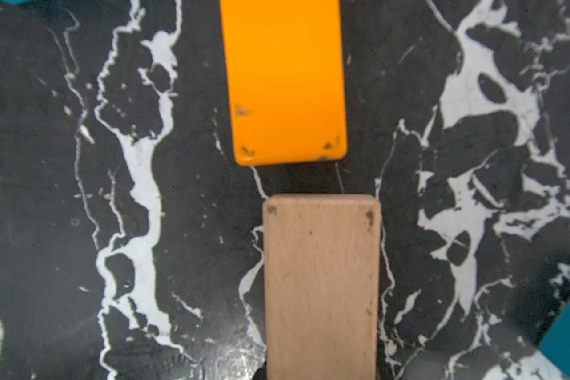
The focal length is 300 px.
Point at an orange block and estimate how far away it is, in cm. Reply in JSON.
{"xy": [284, 47], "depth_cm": 6.8}
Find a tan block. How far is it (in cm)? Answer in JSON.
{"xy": [319, 287], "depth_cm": 7.0}
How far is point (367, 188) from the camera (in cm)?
8.6
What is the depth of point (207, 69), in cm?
8.4
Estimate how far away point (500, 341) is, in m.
0.091
